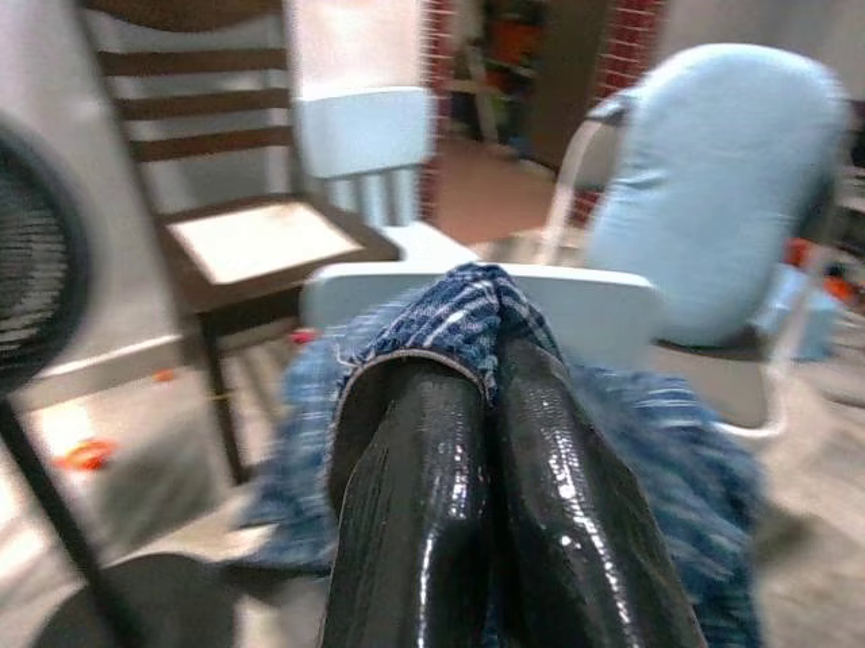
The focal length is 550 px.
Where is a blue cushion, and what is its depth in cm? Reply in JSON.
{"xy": [731, 141], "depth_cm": 85.0}
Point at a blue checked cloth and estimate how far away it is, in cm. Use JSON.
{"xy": [476, 309], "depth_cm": 8.9}
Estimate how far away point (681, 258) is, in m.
0.87
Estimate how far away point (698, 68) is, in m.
0.86
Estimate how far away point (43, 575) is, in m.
0.91
